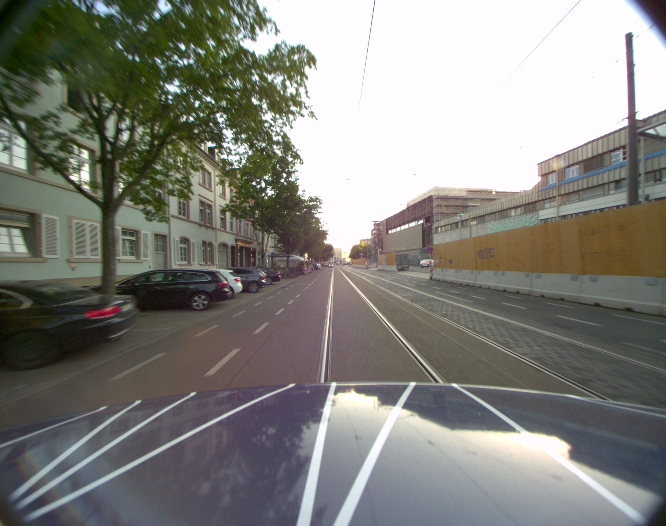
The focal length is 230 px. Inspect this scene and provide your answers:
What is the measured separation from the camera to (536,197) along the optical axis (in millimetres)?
36376

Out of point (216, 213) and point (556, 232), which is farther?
point (216, 213)

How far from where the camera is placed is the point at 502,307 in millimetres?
8266

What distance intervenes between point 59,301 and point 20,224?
25.5 feet

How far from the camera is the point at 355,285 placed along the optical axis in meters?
16.8

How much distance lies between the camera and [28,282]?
818 centimetres

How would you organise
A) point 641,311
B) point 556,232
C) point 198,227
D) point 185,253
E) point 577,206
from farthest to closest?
point 577,206
point 198,227
point 185,253
point 556,232
point 641,311

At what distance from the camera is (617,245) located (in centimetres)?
699

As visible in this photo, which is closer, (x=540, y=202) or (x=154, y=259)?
(x=154, y=259)

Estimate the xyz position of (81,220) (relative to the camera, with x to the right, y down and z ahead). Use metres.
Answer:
(-10.72, -1.92, 9.91)

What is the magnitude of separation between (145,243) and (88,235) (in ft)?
9.81

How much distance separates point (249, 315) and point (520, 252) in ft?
39.1

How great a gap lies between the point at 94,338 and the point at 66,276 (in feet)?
27.8

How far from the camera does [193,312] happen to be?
322 inches

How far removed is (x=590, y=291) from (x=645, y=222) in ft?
8.20

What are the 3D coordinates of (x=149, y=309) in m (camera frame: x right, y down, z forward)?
(-6.10, 1.44, 7.72)

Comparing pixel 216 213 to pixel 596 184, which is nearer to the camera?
pixel 216 213

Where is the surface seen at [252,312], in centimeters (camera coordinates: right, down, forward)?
(-308, 175, 881)

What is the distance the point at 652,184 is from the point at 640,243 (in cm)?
3227

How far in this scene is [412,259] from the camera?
193 ft

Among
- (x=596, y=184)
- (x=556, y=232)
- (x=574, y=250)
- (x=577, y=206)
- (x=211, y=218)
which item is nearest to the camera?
(x=574, y=250)

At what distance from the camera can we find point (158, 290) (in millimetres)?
7850

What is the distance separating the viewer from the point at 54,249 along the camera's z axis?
350 inches
